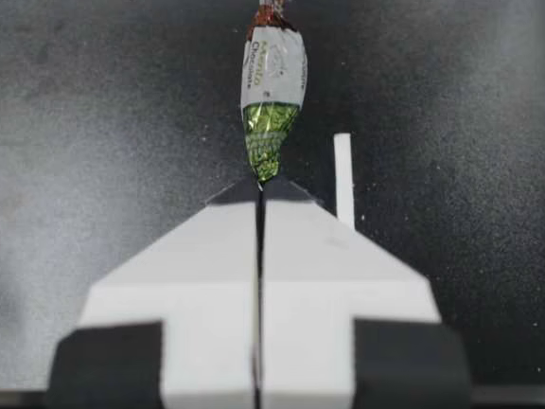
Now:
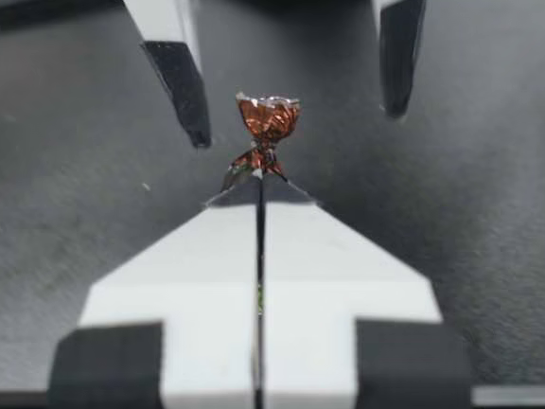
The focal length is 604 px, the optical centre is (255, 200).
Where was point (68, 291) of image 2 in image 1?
[55, 98]
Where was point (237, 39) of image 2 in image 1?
out of view
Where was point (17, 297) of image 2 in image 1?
[1, 101]
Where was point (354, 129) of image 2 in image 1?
out of view
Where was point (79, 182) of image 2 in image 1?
out of view
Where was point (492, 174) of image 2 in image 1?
[487, 9]
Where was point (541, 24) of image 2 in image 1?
out of view
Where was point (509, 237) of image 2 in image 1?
[494, 74]
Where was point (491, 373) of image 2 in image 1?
[461, 198]
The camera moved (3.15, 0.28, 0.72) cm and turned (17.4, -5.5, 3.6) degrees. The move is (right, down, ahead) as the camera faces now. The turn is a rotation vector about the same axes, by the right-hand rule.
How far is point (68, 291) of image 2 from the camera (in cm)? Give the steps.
In image 1: (55, 98)
Lens distortion: small
Corrected for the turn = (55, 98) rotated by (-17.4, 5.5, -3.6) degrees = (118, 294)
Parallax in x = 118 - 68 = 50 px
Pixels from centre = 118 - 255 = -137 px
Depth = (focal length * move right - pixels from centre * move ahead) / parallax = (604 * 3.15 - (-137) * 0.72) / 50 = (1902.6 - (-98.64)) / 50 = 2001.24 / 50 = 40.0 cm
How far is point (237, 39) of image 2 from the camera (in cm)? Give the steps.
In image 1: out of view, so can't triangulate
Depth: about 52.9 cm
